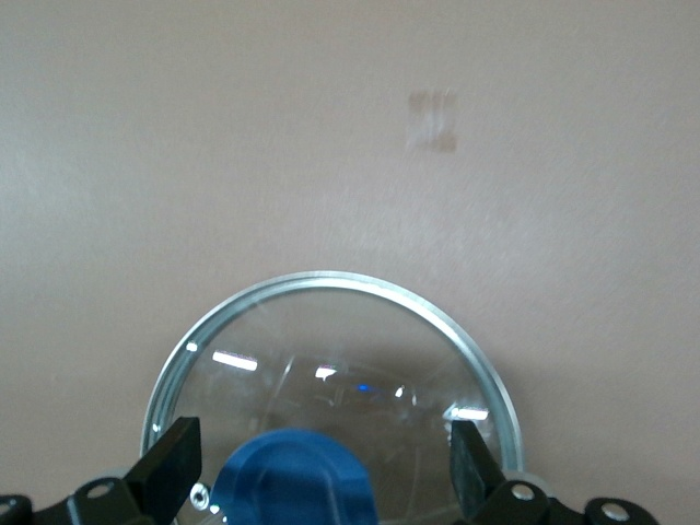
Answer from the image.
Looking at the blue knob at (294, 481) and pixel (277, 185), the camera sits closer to the blue knob at (294, 481).
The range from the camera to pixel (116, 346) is 21.0 cm.
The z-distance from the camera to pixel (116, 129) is 21.9 cm.
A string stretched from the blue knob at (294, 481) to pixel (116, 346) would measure 12.3 cm.
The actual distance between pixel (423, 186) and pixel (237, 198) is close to 9.0 cm.
